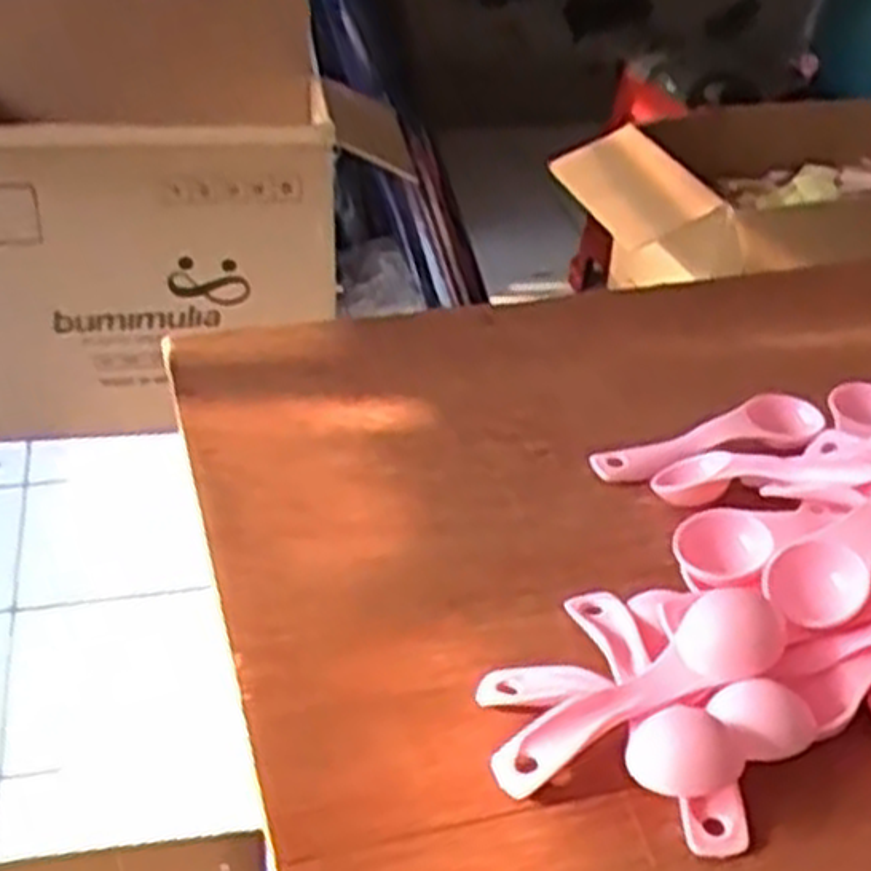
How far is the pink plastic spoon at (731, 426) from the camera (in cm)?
54.2
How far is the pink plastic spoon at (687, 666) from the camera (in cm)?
40.2
